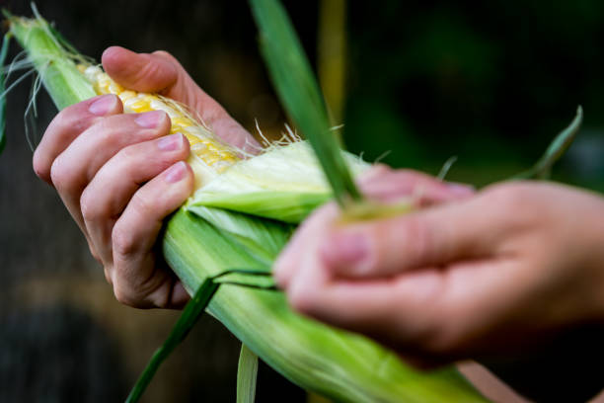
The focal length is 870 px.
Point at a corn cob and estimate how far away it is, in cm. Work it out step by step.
Location: (180, 120)
Opposite edges: (81, 63), (229, 166)
Apparent size = sqrt((229 - 81)^2 + (166 - 63)^2) = 180 px
Actual size ≈ 8.5 cm
Distance from the camera = focal length * actual size / apparent size = 870 * 8.5 / 180 = 41.1 cm
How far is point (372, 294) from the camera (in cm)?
23.4
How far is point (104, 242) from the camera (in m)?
0.418
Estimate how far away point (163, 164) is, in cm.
37.6
